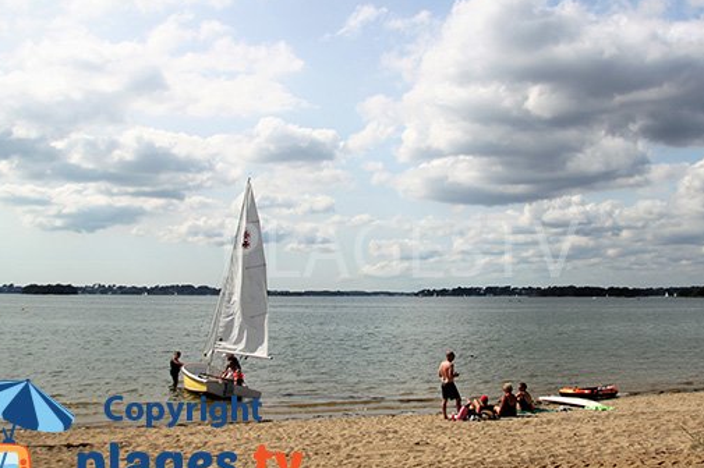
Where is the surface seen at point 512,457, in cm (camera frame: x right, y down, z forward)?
(340, 475, 1308)

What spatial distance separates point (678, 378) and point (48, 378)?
3193 cm

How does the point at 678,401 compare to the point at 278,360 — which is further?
the point at 278,360

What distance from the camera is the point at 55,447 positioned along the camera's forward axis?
14.6 meters

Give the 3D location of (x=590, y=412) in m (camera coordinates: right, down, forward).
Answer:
(7.44, 5.60, 19.15)

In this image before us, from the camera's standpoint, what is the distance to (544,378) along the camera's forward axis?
31.1m

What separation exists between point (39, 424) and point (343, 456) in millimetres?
6210

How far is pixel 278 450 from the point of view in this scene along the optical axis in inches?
563

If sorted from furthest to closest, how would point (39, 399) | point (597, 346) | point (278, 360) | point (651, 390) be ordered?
point (597, 346) > point (278, 360) > point (651, 390) > point (39, 399)

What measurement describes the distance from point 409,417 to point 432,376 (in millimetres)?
13098

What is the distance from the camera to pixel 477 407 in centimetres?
1786

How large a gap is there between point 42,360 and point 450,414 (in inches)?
1212

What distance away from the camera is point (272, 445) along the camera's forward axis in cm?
1490

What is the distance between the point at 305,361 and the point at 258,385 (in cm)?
1048

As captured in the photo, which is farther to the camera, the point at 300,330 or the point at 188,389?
the point at 300,330

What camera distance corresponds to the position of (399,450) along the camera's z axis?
45.8 feet

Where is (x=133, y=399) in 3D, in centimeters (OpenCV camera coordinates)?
(-870, 659, 2508)

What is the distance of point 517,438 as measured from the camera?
15050 mm

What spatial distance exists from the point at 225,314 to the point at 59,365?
64.1 ft

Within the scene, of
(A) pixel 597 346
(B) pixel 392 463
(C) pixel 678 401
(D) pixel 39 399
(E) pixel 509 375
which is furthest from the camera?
(A) pixel 597 346

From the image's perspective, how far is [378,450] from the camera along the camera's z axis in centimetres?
1407

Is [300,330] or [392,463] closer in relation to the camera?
[392,463]

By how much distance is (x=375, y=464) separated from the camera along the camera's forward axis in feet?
42.1
